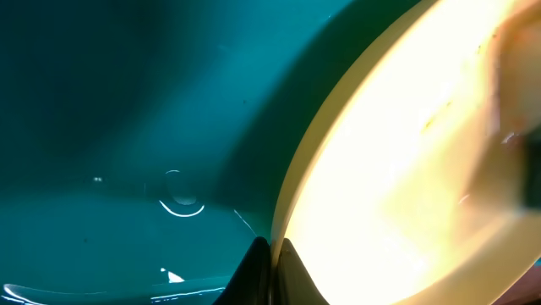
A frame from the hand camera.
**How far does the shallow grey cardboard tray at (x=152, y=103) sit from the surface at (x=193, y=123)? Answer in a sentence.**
I don't see the shallow grey cardboard tray anywhere in the frame.

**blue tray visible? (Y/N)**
Y.

